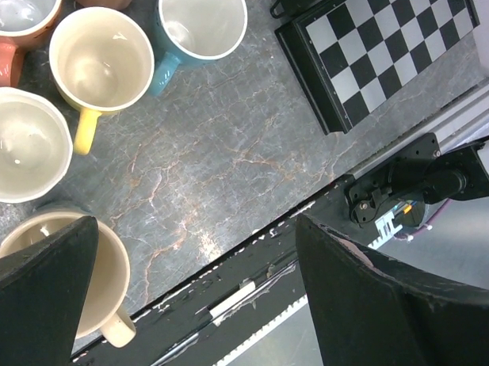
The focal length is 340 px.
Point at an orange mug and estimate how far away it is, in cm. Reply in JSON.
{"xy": [10, 17], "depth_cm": 32.7}
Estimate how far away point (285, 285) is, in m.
0.470
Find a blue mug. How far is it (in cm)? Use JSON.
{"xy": [200, 15], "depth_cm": 35.0}
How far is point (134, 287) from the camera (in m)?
0.397
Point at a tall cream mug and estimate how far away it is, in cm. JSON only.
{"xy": [101, 57], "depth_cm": 34.5}
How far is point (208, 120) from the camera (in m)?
0.415
